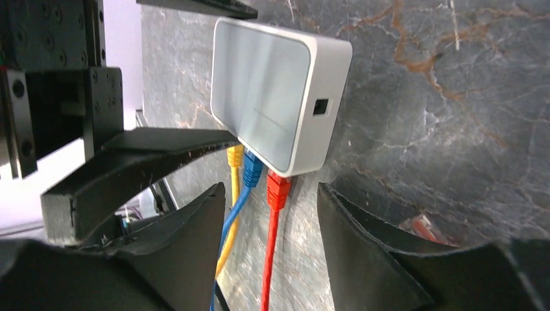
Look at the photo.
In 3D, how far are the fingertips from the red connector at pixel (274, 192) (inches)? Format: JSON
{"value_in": 0.8}
